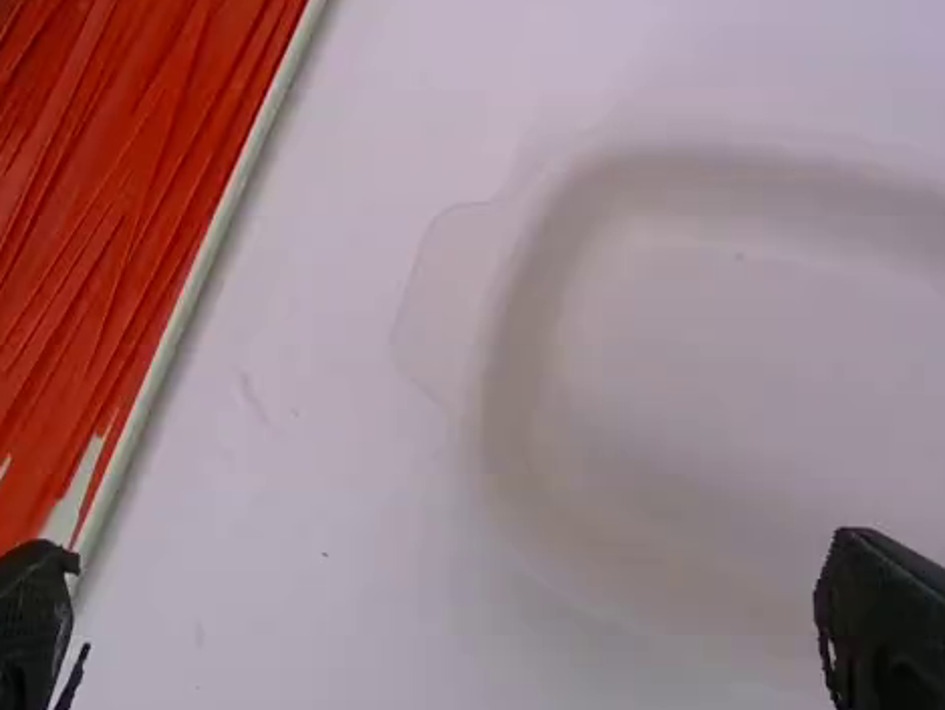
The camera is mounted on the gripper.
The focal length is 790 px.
How far are the pincers' tips from the white empty dish seen at <764, 382>? Round it.
=> ~19 cm
how far ahead along the gripper direction is the tray seen at <140, 200>
Round it.
=> ~21 cm
How far left or right should I steer the arm to line up with the tray seen at <140, 200>? Round it.
=> 12 cm to the left
